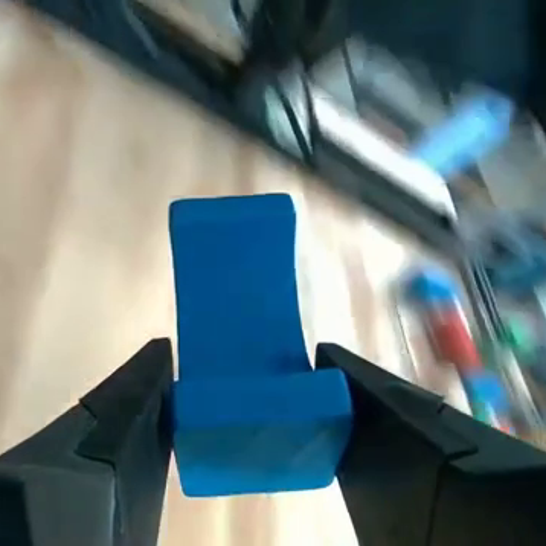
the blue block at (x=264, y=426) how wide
~0.03 meters
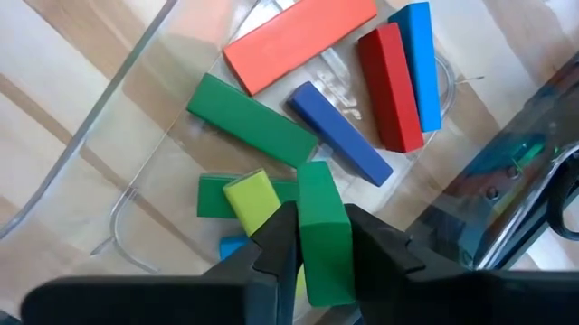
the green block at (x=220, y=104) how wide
~0.02 meters
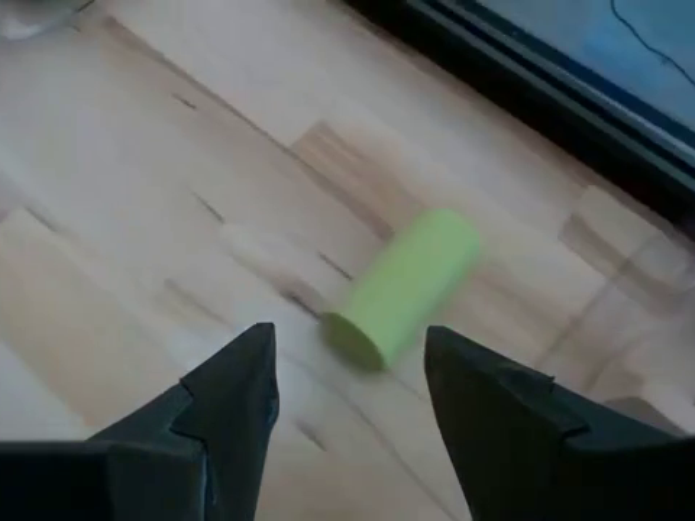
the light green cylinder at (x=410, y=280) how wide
~0.03 meters
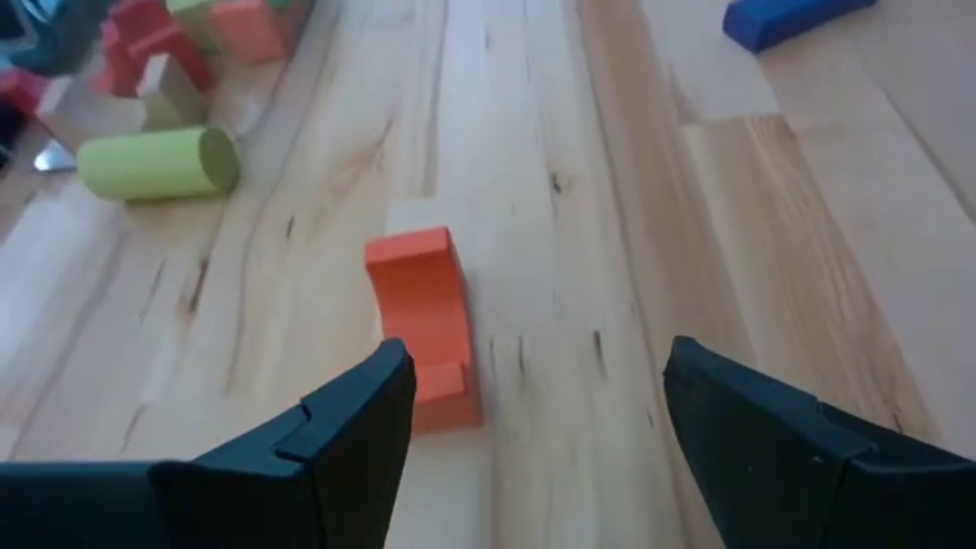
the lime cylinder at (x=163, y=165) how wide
~0.03 meters
